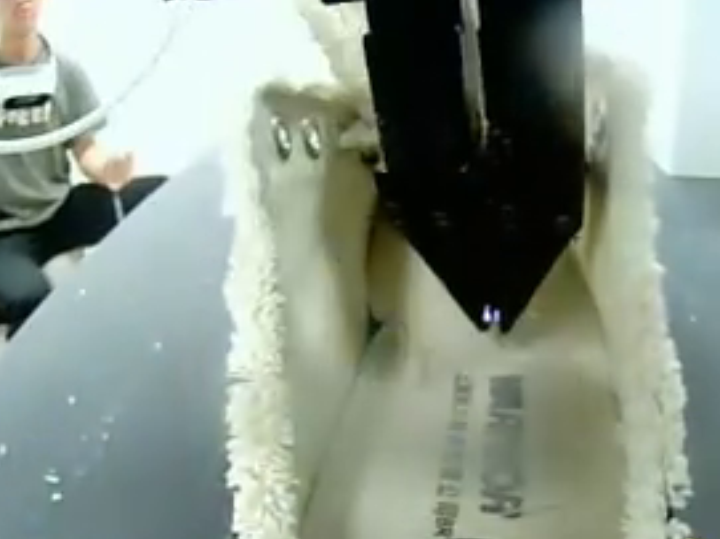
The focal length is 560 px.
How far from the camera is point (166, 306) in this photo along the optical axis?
0.257 meters

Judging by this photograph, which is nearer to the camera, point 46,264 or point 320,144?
point 320,144

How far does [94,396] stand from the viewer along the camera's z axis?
20.3cm

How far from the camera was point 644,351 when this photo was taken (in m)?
0.082

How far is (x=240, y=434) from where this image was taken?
3.53 inches

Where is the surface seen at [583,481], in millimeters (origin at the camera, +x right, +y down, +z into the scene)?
(45, 44, 103)

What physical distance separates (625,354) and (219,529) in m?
0.114

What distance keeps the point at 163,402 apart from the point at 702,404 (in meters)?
0.183

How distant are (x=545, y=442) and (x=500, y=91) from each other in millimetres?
76

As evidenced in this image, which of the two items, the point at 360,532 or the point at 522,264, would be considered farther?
the point at 522,264

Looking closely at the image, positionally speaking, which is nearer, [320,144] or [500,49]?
[500,49]

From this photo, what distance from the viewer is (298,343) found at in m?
0.114

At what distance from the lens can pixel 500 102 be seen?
0.100 meters

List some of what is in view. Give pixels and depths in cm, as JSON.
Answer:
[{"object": "shoe", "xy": [466, 497], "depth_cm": 10.5}]

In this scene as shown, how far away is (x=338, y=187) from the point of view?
15.0 centimetres

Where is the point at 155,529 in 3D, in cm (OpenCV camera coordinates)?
(-6.2, 7.0, 14.0)

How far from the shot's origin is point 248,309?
0.332 feet

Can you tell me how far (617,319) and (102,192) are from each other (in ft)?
5.079
